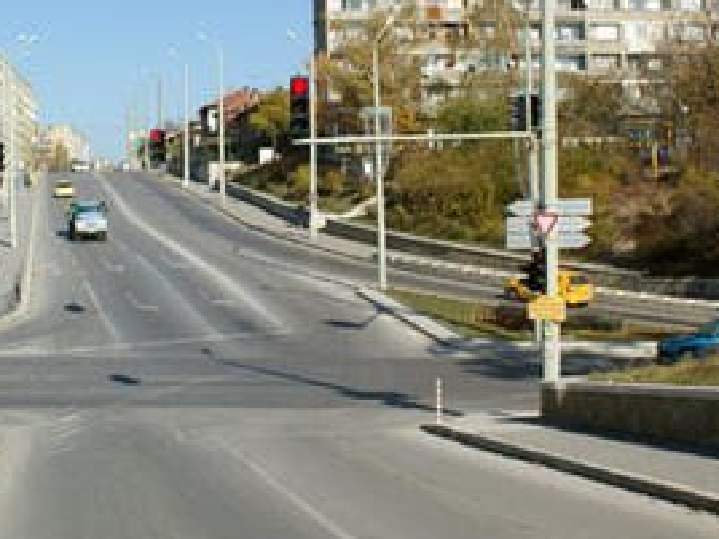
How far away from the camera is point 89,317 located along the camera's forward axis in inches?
1800

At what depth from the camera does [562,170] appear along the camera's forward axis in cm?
6876

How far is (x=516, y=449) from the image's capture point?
17453mm

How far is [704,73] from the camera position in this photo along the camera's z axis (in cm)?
6553

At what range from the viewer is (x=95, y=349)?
3881 centimetres

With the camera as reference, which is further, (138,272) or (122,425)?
(138,272)

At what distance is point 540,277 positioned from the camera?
24.0 meters

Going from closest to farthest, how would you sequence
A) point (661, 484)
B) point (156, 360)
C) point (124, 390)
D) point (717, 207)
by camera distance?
point (661, 484), point (124, 390), point (156, 360), point (717, 207)

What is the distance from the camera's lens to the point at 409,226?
70.0 m

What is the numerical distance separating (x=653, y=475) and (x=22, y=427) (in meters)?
14.0

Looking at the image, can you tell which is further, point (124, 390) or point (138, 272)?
point (138, 272)

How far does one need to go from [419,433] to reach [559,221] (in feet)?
14.8

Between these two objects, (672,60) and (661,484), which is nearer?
(661,484)

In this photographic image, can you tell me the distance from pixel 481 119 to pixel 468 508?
6266 cm

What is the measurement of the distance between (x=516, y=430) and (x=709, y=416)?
4.60m

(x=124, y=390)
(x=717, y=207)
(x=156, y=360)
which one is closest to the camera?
(x=124, y=390)

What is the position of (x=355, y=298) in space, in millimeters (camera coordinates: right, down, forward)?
(-170, 1193, 50178)

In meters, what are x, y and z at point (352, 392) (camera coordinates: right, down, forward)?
(-0.16, 2.93, 29.46)

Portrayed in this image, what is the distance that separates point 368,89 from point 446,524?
69.2 meters

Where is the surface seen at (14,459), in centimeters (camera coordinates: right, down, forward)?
(-519, 287, 1859)

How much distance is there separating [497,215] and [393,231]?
5.78 m

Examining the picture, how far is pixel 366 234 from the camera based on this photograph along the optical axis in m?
69.2

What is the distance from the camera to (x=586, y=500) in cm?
1305
